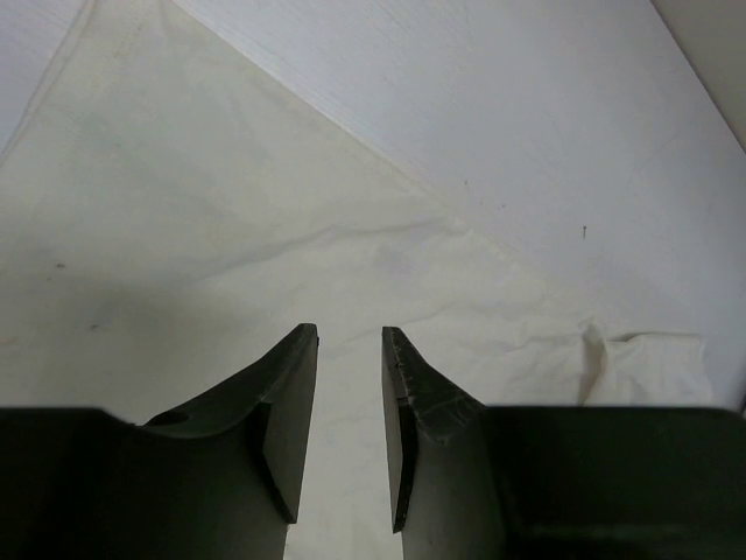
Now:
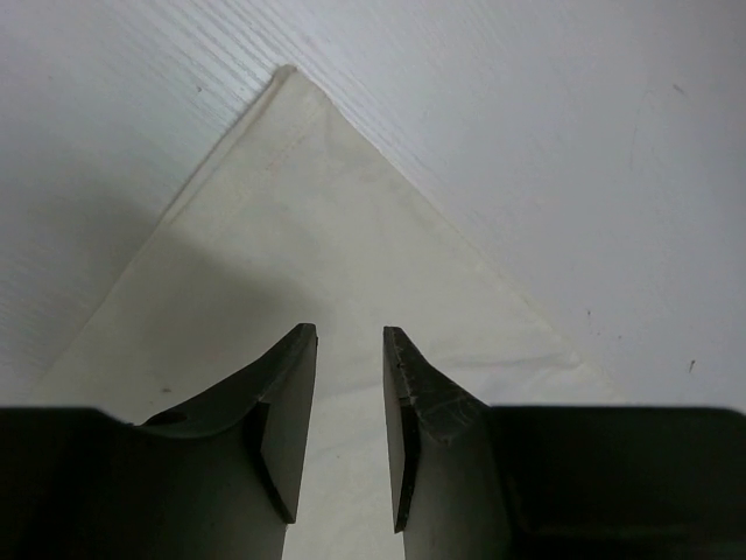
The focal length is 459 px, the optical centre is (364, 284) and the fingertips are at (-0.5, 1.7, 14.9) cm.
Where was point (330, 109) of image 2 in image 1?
out of view
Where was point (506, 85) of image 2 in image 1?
out of view
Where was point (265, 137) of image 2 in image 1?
[105, 25]
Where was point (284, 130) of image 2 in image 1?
[120, 17]
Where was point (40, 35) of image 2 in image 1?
out of view
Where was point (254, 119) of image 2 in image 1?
[92, 9]
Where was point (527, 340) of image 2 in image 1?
[407, 208]
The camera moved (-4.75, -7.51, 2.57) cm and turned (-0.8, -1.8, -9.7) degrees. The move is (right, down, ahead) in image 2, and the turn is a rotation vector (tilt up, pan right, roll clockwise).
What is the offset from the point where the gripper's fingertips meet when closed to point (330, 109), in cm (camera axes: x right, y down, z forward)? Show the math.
In image 1: out of view, so can't triangulate
Estimated depth ≈ 17.7 cm
Right of the camera = (x - centre x) · depth / focal length = (330 - 364) · 17.7 / 459 = -1.3 cm
Down from the camera = (y - centre y) · depth / focal length = (109 - 284) · 17.7 / 459 = -6.7 cm
From the fingertips = (right, down, depth) - fingertips = (-1.3, -6.7, 17.7) - (-0.5, 1.7, 14.9) = (-0.8, -8.4, 2.8) cm
If I closed now, would that point be between the fingertips? no
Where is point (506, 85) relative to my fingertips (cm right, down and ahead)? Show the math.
In image 1: out of view, so can't triangulate
Estimated depth ≈ 20.3 cm
Right of the camera ≈ 6.4 cm
Down from the camera ≈ -8.9 cm
From the fingertips = (right, down, depth) - fingertips = (6.4, -8.9, 20.3) - (-0.5, 1.7, 14.9) = (6.9, -10.6, 5.4) cm
If I closed now, would that point be between the fingertips? no
